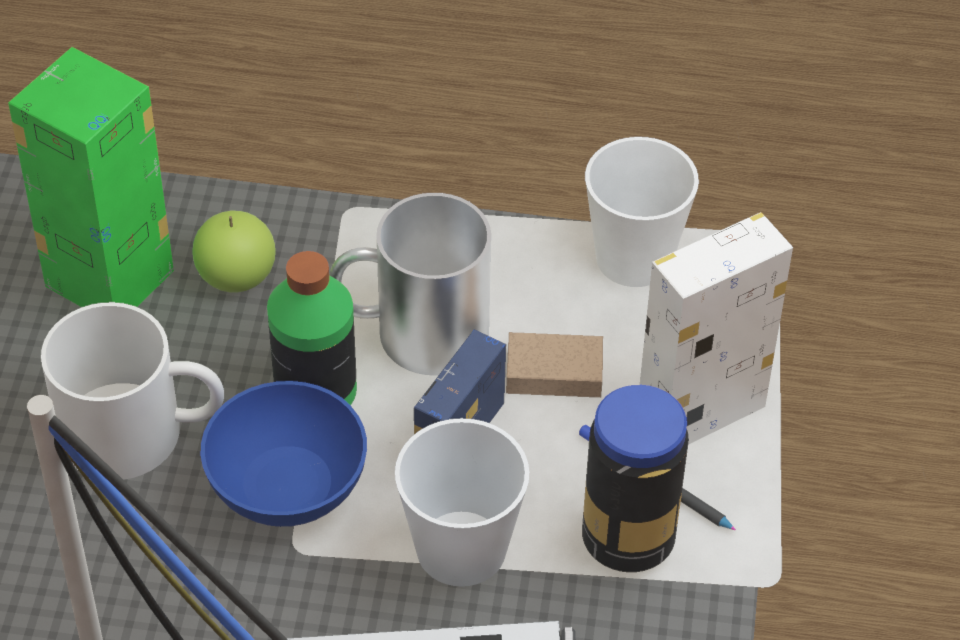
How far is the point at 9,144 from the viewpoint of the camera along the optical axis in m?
2.870

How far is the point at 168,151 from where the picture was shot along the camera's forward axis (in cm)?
286.6

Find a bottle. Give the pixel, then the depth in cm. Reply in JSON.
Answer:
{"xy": [313, 327], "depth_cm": 166.1}

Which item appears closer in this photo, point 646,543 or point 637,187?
point 646,543

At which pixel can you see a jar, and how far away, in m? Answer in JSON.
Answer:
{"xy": [634, 478], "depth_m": 1.563}

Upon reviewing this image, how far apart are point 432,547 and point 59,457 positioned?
42.9cm

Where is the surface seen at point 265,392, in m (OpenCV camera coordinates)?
(-0.155, 0.053, 1.702)

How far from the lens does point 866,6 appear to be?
3.045 metres

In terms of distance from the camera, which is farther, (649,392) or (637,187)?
(637,187)

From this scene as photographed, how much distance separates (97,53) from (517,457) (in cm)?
151.6

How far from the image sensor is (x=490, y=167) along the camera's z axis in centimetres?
285.5

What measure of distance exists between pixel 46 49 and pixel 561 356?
55.77 inches

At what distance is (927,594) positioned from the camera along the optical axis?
2.471 metres

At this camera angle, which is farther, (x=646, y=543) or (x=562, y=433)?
(x=562, y=433)

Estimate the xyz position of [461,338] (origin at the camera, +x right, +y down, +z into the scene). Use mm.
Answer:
(-14, 14, 1742)

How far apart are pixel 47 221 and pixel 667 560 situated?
52.2cm

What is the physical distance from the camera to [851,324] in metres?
2.704

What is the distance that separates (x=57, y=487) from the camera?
1.249 metres

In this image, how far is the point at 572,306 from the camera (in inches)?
71.33
